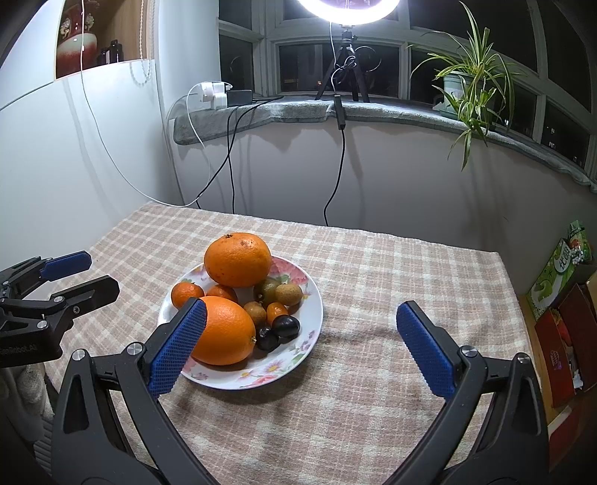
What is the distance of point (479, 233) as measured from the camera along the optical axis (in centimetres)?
44.5

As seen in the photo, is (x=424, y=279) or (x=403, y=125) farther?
(x=403, y=125)

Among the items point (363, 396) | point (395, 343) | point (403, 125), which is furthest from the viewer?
point (403, 125)

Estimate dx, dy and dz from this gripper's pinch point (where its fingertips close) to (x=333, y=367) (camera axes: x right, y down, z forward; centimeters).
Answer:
(3.2, 9.2, 6.9)

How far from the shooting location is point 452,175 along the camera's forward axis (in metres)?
0.399

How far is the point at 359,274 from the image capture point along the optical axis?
301 millimetres

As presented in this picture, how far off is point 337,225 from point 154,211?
17.84 inches

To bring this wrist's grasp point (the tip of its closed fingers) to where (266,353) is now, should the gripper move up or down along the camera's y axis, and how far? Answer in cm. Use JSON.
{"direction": "down", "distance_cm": 8.1}

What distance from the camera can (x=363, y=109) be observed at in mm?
384

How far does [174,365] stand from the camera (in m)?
0.070

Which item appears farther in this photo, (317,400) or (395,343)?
(395,343)

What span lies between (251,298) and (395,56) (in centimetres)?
122.0

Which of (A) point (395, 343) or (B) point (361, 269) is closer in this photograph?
(A) point (395, 343)

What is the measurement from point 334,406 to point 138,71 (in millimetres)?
760

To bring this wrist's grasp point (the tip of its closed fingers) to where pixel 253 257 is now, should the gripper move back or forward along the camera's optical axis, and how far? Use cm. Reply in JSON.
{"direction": "forward", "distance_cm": 9.7}

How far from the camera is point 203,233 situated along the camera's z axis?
0.389 m

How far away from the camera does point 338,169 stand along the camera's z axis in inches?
18.84

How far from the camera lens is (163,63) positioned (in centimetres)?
42.5

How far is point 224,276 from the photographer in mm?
220

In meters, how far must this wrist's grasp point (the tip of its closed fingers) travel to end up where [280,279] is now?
0.147

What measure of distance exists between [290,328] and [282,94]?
1.238m

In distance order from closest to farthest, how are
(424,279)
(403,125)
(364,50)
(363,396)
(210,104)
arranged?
1. (363,396)
2. (424,279)
3. (403,125)
4. (210,104)
5. (364,50)

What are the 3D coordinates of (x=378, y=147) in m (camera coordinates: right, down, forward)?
(0.160, -0.178, 0.424)

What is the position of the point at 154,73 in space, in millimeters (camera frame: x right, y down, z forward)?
(-399, -447, 417)

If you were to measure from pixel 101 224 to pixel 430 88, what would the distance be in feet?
4.518

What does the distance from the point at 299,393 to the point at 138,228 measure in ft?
1.497

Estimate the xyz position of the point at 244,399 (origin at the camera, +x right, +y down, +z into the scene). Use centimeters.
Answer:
(-5.1, 15.1, 17.0)
